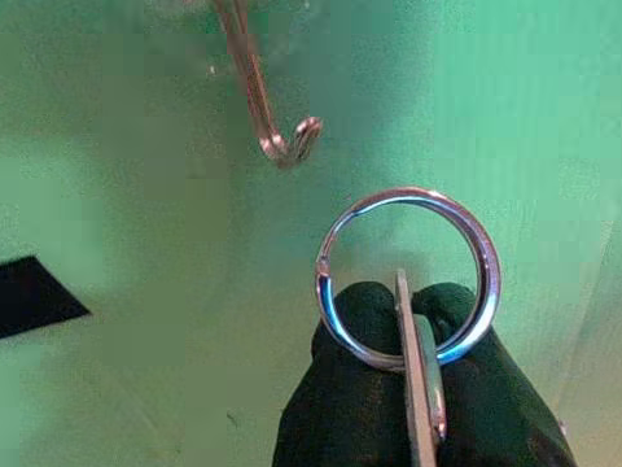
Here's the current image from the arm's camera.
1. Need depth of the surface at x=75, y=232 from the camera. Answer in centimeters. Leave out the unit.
9.7
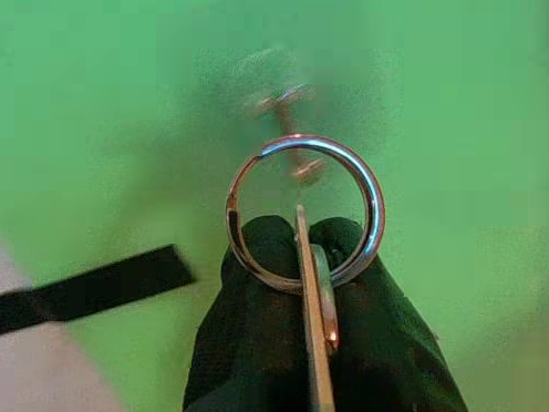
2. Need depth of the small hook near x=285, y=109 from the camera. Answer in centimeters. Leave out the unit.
11.9
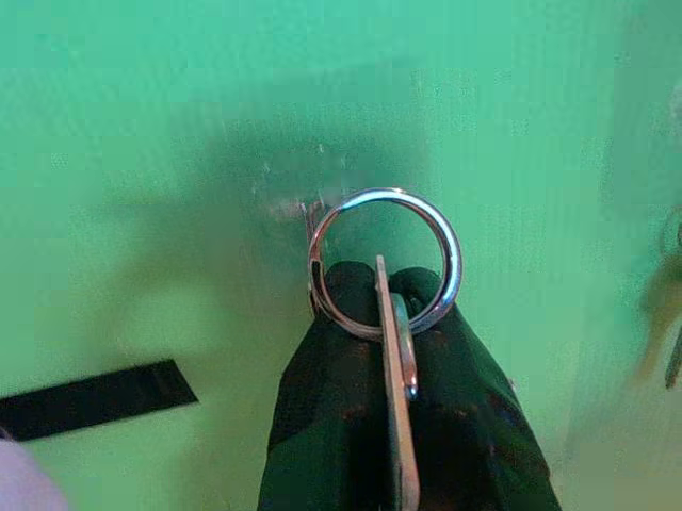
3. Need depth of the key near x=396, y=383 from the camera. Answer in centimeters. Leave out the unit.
6.2
